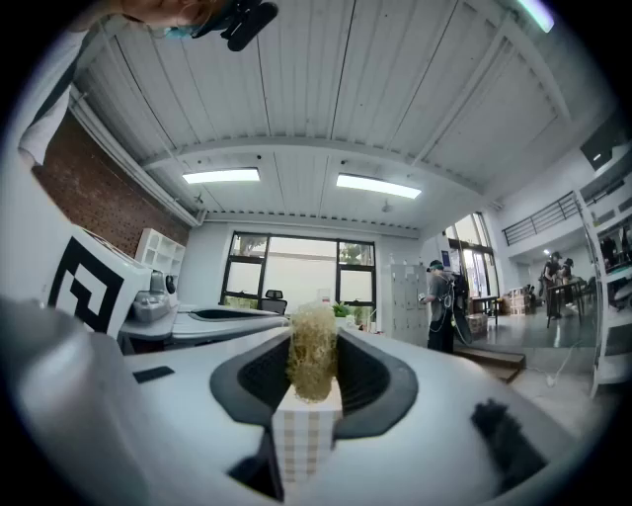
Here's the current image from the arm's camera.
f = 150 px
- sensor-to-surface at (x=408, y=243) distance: 356 cm
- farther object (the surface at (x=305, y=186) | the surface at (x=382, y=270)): the surface at (x=382, y=270)
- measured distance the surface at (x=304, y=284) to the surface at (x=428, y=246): 348 cm
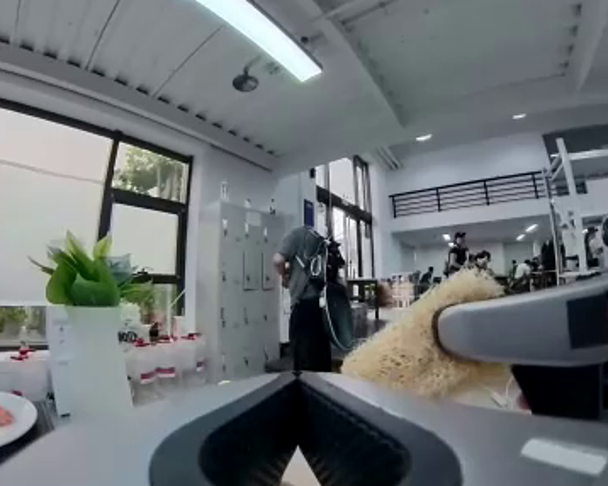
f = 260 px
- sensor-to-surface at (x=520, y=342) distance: 8 cm
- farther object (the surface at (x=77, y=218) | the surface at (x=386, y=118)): the surface at (x=386, y=118)
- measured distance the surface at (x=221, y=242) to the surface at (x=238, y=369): 135 cm
